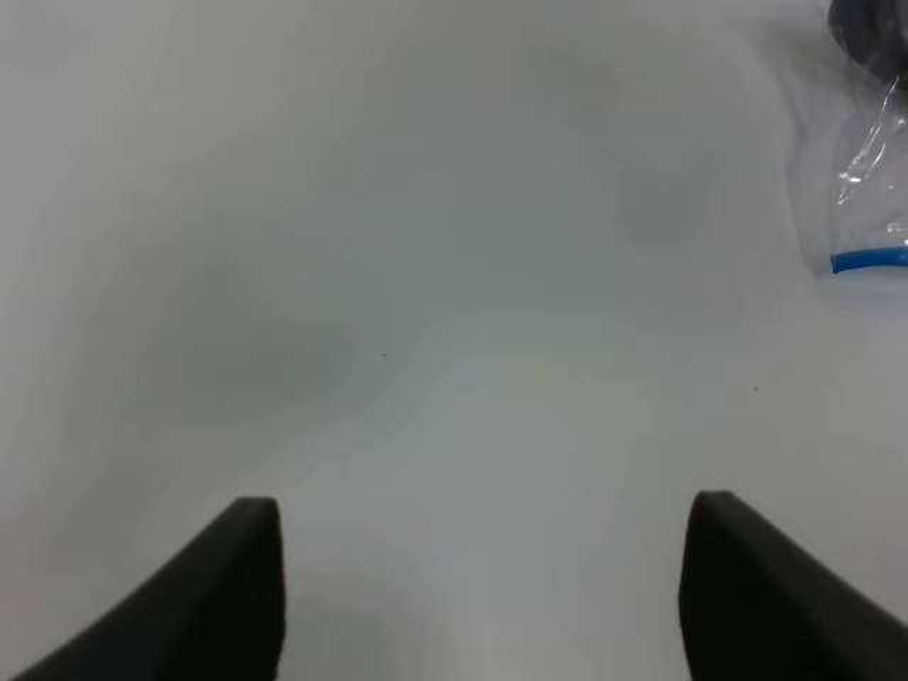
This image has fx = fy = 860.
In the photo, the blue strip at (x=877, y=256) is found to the right of the gripper.
